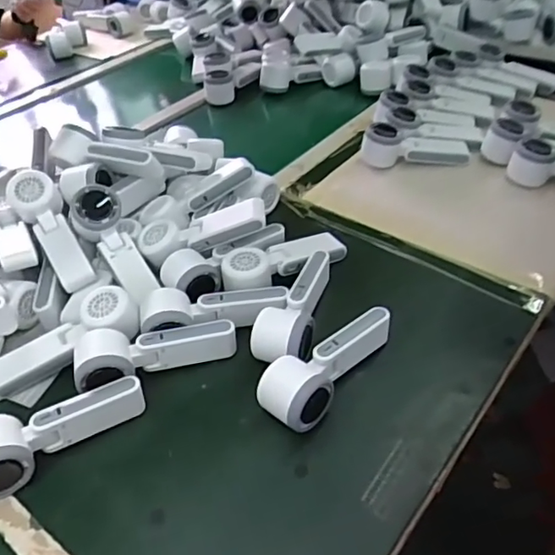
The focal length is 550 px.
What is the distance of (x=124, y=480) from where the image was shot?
50.9 centimetres

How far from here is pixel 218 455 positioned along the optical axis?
0.517m

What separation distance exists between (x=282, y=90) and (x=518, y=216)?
541 mm

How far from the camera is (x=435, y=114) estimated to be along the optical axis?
0.914 metres

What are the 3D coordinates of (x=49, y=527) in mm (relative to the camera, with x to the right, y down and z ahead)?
(-197, 216, 478)

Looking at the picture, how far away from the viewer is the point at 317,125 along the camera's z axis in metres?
1.123

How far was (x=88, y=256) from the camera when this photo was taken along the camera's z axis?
68.5 cm

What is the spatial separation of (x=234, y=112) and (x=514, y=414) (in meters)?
0.865

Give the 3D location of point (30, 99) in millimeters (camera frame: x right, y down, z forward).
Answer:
(-551, -398, 1234)

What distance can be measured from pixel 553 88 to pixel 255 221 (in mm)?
669

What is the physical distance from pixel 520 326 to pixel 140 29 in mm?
1272

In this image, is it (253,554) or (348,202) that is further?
(348,202)

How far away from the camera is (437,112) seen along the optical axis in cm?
92.1

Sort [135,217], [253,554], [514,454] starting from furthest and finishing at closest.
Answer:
[514,454]
[135,217]
[253,554]

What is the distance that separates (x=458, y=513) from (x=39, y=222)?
111.9 centimetres

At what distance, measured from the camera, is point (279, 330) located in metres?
0.563

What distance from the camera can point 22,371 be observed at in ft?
1.908

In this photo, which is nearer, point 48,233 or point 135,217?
point 48,233

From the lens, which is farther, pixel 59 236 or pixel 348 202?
pixel 348 202

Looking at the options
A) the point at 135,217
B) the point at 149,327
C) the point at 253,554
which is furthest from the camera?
the point at 135,217

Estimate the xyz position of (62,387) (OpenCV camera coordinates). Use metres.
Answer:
(-0.226, 0.115, 0.578)

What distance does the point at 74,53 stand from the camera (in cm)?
141.1

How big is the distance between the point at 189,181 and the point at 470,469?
96.2cm
